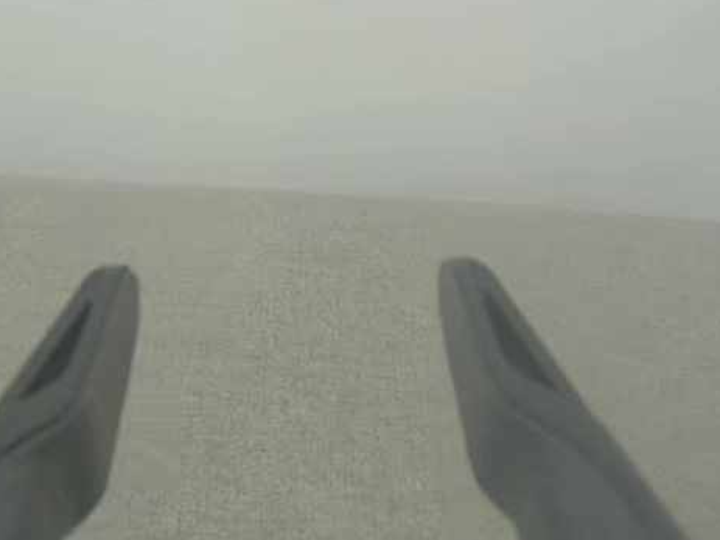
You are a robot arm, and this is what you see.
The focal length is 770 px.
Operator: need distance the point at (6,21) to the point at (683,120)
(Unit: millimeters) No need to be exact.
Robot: 578
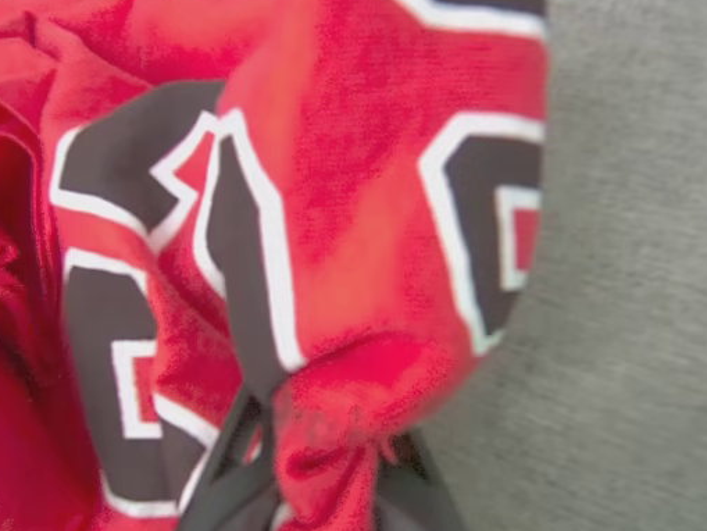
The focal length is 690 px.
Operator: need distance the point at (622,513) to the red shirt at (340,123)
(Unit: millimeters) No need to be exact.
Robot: 112
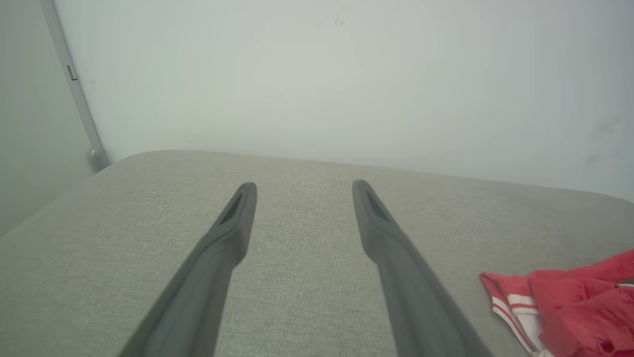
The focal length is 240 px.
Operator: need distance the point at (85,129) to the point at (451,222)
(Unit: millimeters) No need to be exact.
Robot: 931
